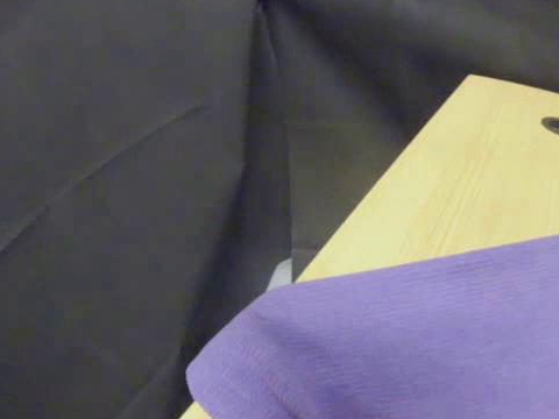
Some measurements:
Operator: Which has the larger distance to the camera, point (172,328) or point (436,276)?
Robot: point (172,328)
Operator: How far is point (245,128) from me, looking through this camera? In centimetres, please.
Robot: about 79.7 centimetres
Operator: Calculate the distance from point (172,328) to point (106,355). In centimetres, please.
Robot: about 16.2 centimetres
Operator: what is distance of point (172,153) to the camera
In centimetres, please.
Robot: about 66.9 centimetres
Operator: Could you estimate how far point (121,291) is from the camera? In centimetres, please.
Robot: about 61.3 centimetres
